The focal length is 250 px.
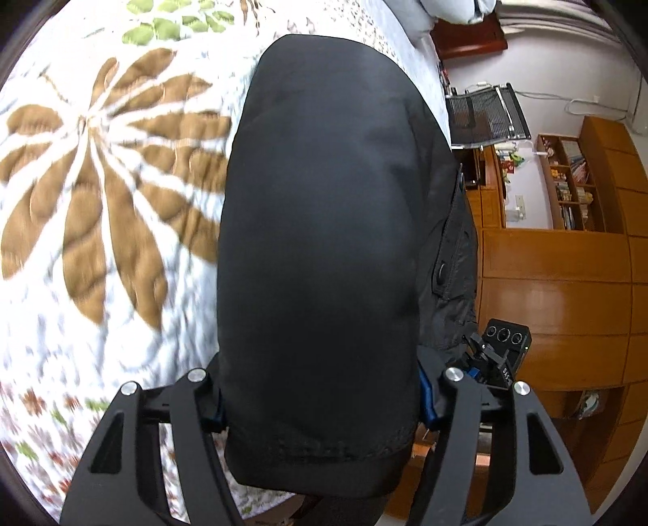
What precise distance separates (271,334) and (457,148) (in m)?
1.558

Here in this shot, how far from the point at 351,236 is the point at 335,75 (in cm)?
9.1

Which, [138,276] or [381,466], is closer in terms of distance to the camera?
[381,466]

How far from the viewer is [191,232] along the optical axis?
0.107 m

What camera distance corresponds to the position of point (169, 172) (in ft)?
0.327

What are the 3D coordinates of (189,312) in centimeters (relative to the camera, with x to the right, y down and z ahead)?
(-6.6, 2.2, 10.4)

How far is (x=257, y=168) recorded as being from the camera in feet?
0.280

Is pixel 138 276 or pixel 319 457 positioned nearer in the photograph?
pixel 319 457

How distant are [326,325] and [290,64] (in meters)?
0.142

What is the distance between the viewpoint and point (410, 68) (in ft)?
1.669

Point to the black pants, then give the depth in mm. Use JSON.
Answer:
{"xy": [324, 243], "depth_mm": 73}

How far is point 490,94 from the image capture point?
40.25 inches

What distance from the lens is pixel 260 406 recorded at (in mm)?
65

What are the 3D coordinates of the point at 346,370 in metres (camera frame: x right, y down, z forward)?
(0.006, 0.030, 0.067)

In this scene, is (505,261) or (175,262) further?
(505,261)

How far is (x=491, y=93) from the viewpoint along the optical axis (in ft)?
3.340

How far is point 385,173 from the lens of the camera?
0.279 ft

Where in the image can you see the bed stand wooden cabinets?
[559,283]
